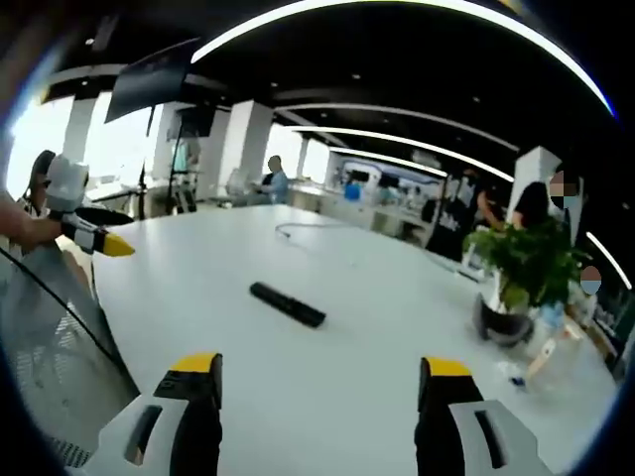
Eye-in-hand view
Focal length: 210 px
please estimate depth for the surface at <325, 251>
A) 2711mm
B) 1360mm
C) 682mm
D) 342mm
C
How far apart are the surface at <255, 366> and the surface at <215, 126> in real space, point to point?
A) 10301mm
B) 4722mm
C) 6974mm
B
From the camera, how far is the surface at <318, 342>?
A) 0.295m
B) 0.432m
A
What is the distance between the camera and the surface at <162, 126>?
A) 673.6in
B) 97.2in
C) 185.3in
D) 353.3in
B
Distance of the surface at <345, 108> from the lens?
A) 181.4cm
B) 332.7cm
B
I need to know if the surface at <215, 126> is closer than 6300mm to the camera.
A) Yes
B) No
A
